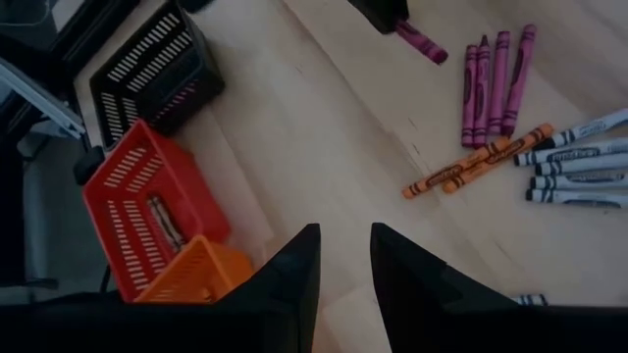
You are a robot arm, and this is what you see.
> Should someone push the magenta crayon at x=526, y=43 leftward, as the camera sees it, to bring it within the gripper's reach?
yes
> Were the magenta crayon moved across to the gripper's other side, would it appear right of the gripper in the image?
no
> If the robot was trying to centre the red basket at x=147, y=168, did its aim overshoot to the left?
no
